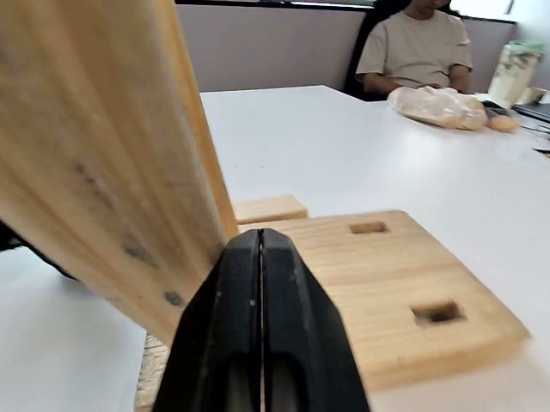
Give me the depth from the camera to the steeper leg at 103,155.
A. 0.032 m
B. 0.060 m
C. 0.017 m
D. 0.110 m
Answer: B.
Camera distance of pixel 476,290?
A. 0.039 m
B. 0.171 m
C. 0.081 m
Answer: B.
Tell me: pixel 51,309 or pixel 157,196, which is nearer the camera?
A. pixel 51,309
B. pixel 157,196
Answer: B.
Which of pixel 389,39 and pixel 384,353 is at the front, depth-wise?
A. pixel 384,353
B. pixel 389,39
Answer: A.
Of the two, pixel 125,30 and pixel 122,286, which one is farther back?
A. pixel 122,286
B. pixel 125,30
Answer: A.
